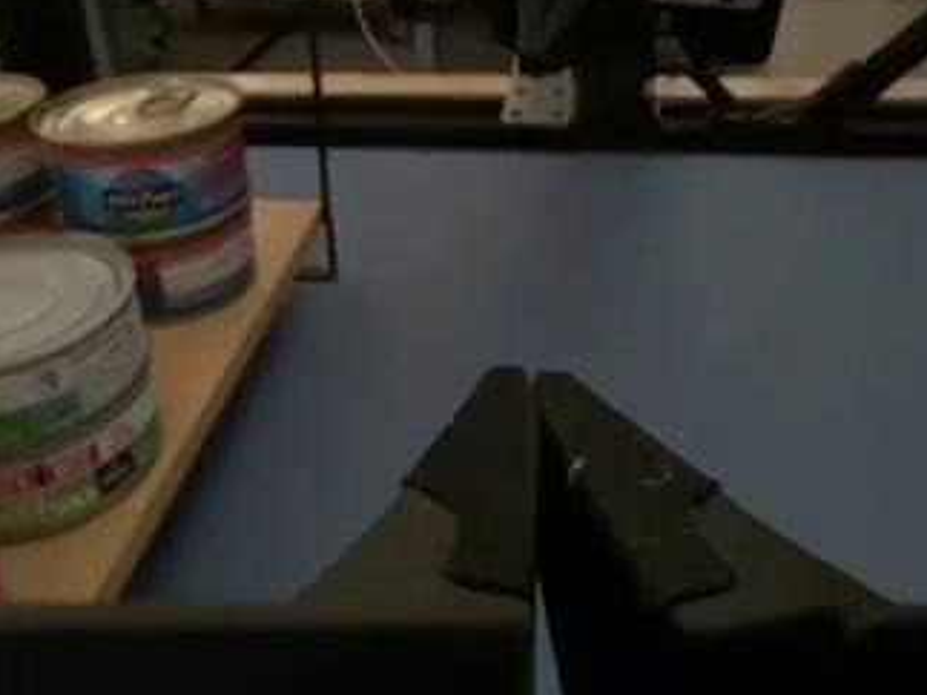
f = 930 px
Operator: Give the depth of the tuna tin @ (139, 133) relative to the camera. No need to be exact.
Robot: 363 mm
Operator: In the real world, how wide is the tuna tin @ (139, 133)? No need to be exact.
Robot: 75 mm
